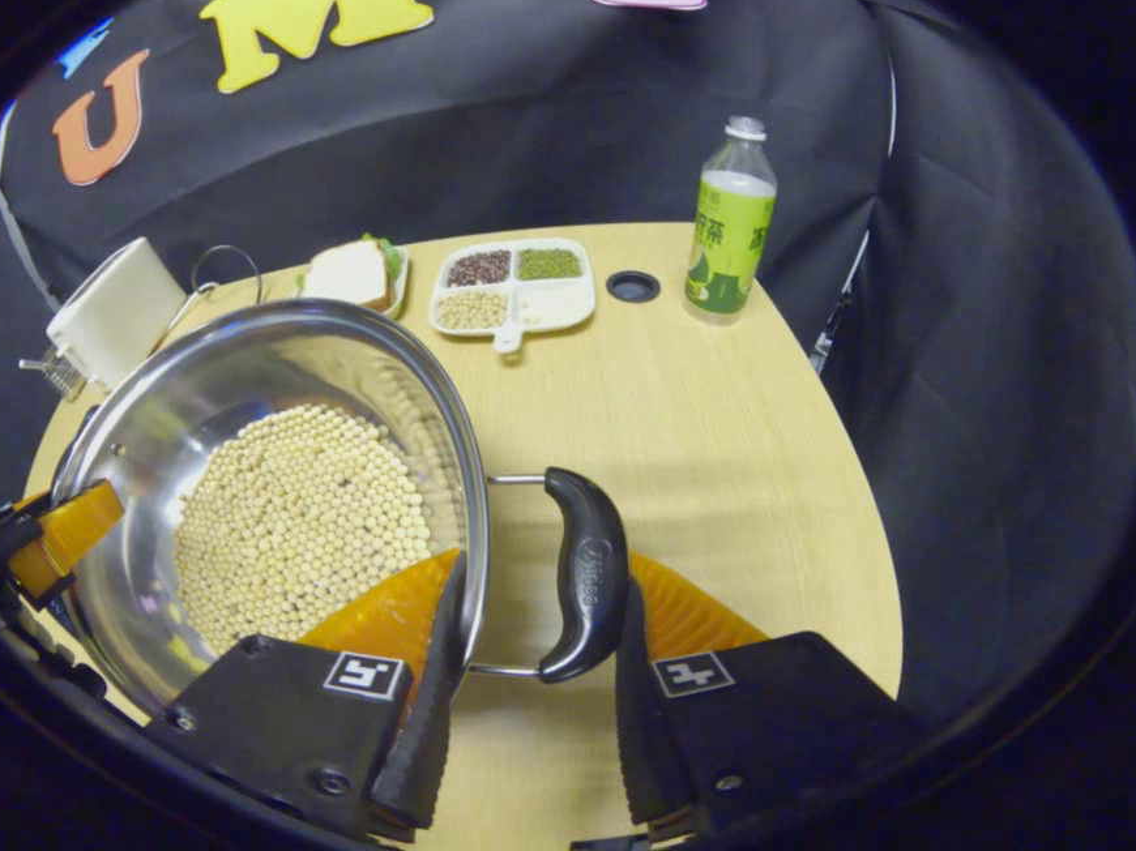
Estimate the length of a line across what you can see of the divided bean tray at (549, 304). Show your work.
Actual size ~ 16.7 cm
Edges: (430, 303), (595, 288)
Size in pixels = sqrt((595 - 430)**2 + (303 - 288)**2) = 166 px
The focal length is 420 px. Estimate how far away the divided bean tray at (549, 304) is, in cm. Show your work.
Depth = focal length * actual size / size in pixels = 420 * 16.7 / 166 = 42.3 cm
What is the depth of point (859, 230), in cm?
58.3
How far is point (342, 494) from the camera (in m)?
0.197
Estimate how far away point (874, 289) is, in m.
0.609
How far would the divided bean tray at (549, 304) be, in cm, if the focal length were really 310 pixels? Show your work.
Depth = focal length * actual size / size in pixels = 310 * 16.7 / 166 = 31.2 cm
